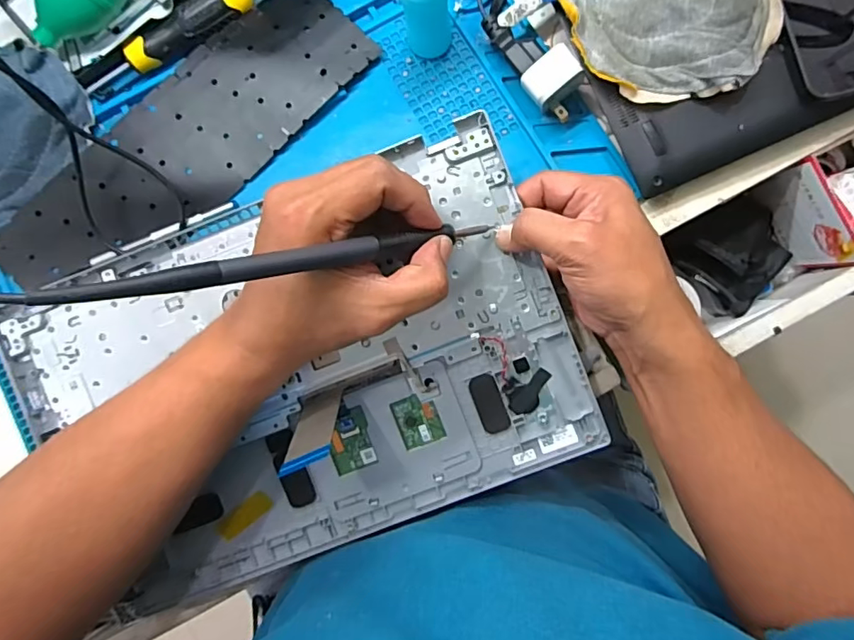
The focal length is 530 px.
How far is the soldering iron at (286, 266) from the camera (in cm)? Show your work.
Edge pixels: (39, 292), (469, 237)
Real span across the view ≈ 21.0 cm
Span in the image = √((469 - 39)² + (292 - 237)²) = 434 px
Depth = focal length · real span / span in the image = 530 · 21.0 / 434 = 25.6 cm
